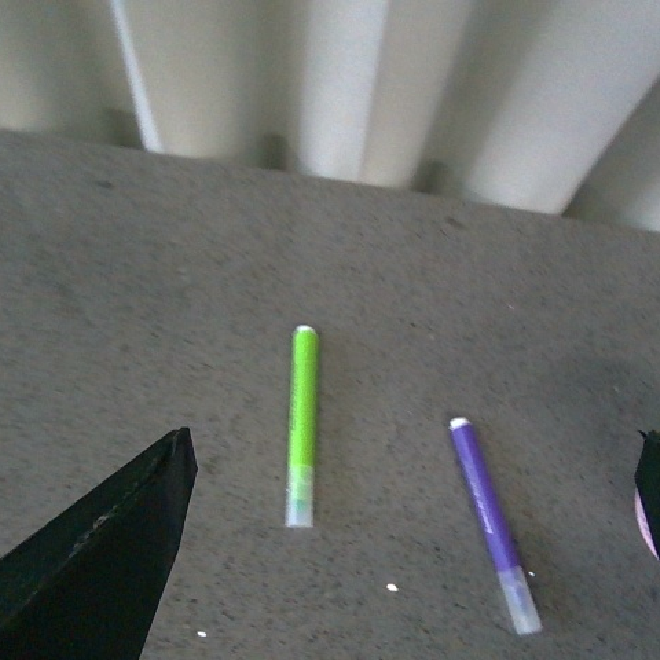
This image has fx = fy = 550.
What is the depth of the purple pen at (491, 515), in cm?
32.3
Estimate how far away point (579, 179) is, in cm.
44.3
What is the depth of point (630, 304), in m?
0.450
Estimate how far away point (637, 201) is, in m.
0.499
